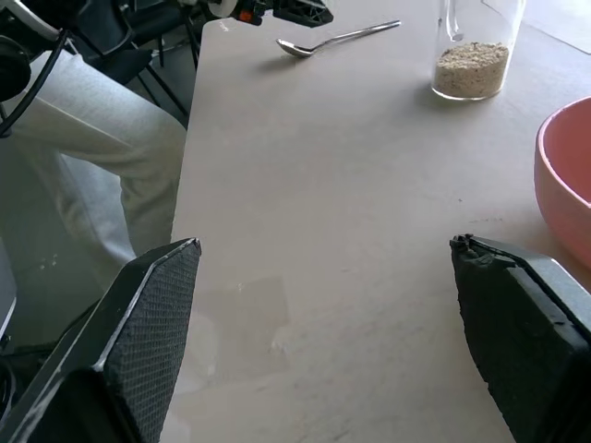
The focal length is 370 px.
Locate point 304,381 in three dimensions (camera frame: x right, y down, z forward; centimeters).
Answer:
(0.7, 7.7, 18.1)

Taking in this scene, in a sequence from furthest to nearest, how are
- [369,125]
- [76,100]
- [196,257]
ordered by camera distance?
1. [76,100]
2. [369,125]
3. [196,257]

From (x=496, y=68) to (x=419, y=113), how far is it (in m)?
0.07

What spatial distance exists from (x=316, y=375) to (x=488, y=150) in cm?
20.3

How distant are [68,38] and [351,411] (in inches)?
15.24

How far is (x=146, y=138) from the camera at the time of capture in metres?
0.67

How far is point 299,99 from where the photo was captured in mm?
370

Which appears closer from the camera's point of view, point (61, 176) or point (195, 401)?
point (195, 401)

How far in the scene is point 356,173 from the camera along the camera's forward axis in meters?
0.28

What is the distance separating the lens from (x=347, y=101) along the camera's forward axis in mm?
351

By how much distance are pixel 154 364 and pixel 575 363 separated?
0.232 ft

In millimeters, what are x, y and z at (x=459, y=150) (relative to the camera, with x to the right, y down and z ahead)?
(126, -56, 273)

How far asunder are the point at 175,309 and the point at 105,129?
0.64 meters

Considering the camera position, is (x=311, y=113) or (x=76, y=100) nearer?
(x=311, y=113)

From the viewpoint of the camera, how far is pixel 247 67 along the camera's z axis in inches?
17.40

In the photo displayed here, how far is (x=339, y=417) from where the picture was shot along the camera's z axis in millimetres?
166

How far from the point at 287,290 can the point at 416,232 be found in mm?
87

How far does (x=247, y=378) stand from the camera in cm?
18.8

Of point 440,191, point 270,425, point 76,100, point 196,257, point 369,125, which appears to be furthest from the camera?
point 76,100

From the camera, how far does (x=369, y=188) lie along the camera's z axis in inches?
10.37

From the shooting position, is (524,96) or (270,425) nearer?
(270,425)

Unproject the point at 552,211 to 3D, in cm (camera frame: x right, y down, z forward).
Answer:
(12.5, -0.7, 17.5)

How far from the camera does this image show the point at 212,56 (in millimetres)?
494
